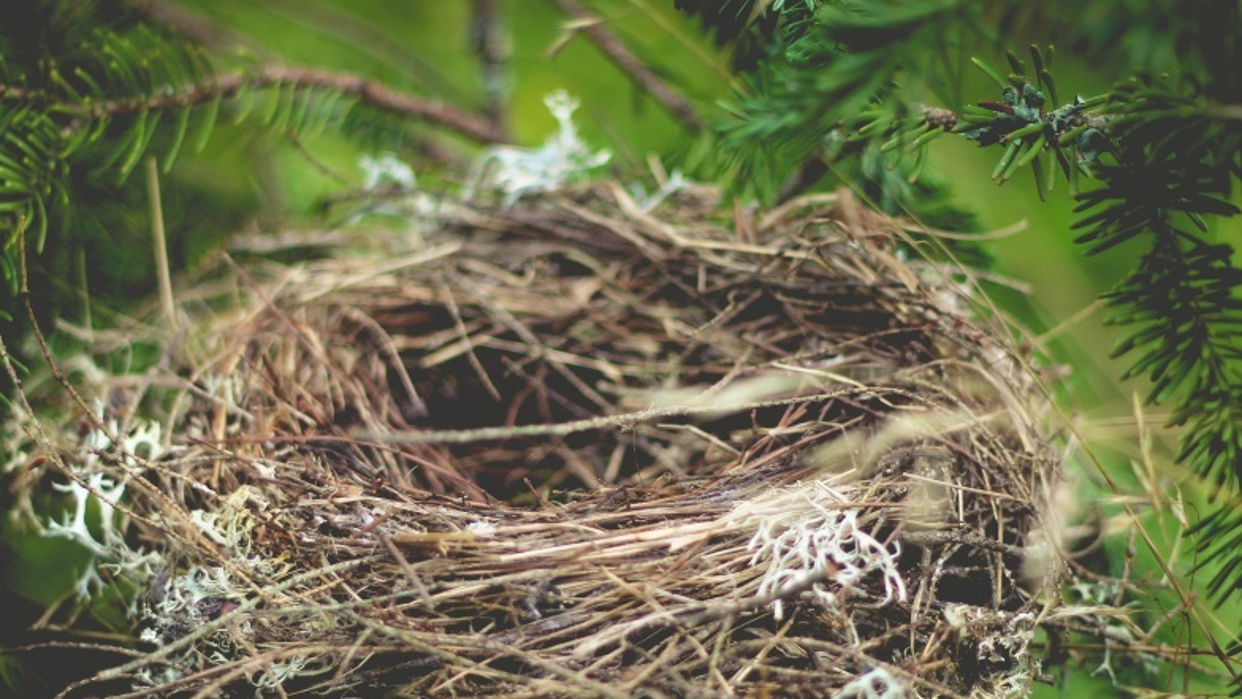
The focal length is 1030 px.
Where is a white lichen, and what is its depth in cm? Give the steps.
Position in the image: (816, 547)
Opposite edges: (735, 511), (906, 588)
Apparent span = sqrt((906 - 735)^2 + (588 - 511)^2) = 188 px
Real span ≈ 2.0 cm
Depth = focal length * real span / apparent span = 1030 * 2.0 / 188 = 11.0 cm
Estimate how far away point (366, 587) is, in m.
0.119
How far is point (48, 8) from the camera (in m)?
0.152
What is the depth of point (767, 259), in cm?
15.1
